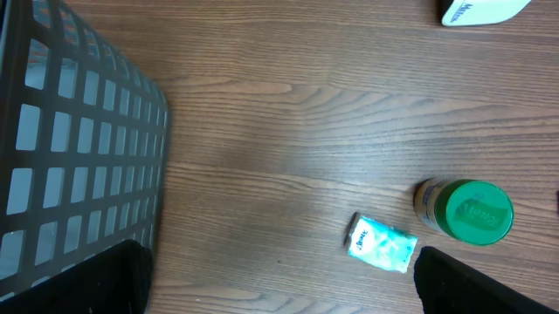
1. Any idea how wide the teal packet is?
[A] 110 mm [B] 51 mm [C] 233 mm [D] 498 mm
B
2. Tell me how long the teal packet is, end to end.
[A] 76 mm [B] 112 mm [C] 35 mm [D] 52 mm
A
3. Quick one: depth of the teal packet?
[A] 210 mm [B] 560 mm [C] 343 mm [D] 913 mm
C
